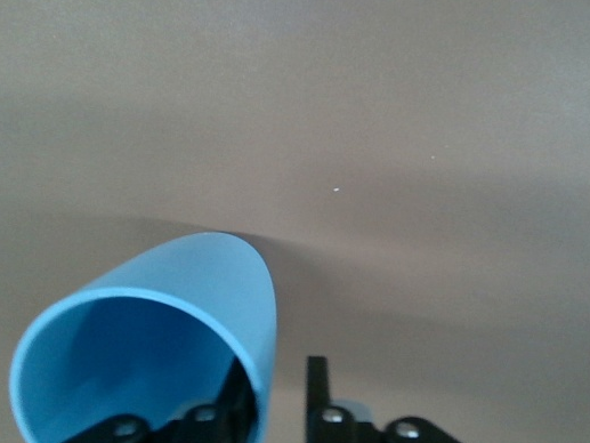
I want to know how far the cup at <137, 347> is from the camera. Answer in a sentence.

It's about 19.5 cm away.

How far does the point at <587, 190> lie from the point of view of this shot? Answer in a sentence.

The point at <587, 190> sits about 21.1 cm away.

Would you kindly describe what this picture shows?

A plain blue cup is on a smooth greyish-brown surface, with black gripper fingers at the bottom edge, one of them reaching into the cup.

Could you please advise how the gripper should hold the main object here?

Gently, by its rim

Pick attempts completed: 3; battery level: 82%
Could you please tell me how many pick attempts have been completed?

3 pick attempts have been completed.

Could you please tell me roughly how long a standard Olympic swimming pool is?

50 metres

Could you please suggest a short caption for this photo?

Blue cup and black gripper fingers

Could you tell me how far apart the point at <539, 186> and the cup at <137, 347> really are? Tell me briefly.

~20.4 cm

